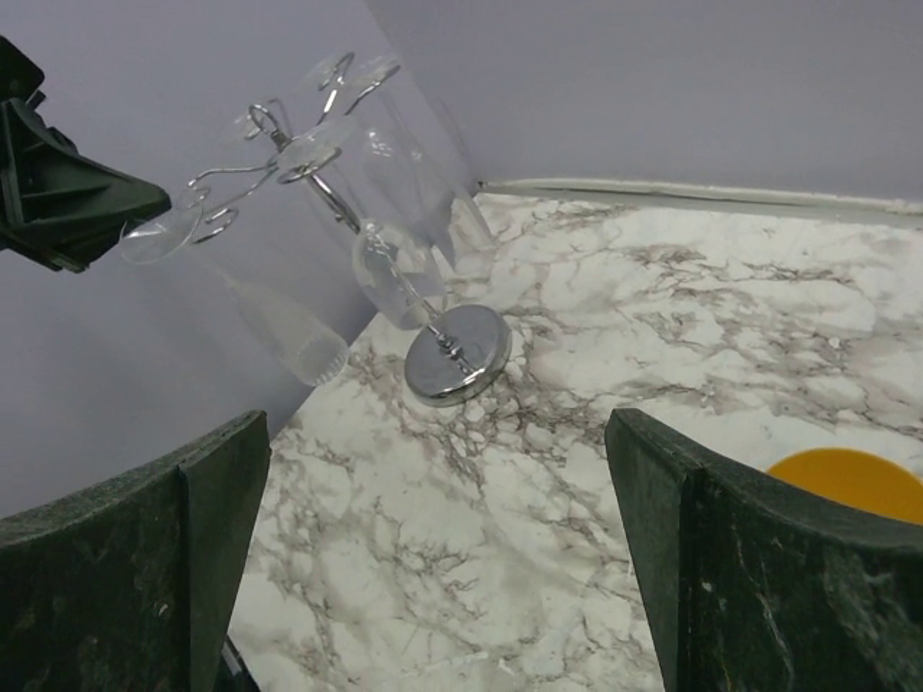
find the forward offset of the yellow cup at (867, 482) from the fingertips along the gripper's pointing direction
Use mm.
40 mm.
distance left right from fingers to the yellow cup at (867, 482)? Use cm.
Right: 20.5 cm.
